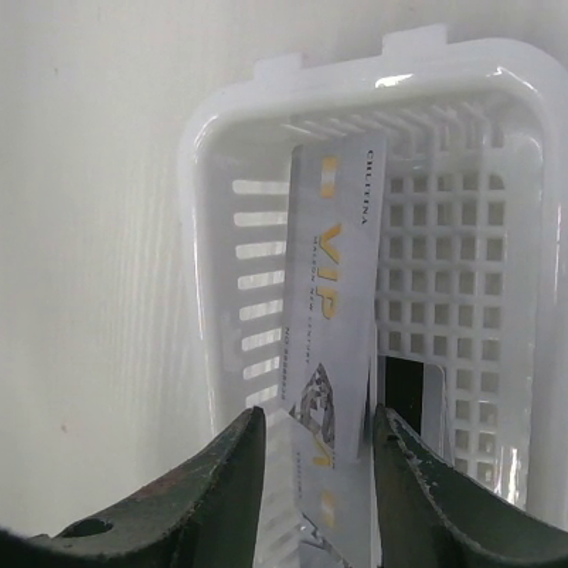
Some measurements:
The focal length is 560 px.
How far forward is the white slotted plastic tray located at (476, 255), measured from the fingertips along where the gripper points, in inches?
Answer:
1.6
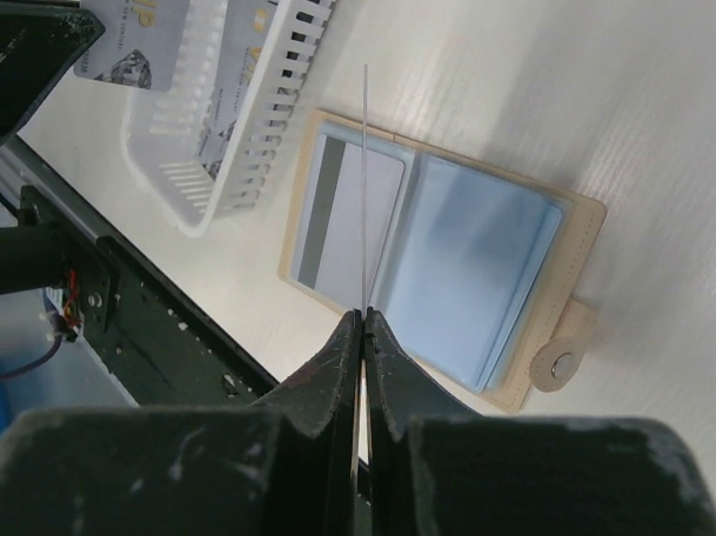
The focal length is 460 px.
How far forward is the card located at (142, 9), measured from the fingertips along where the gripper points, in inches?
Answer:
7.4
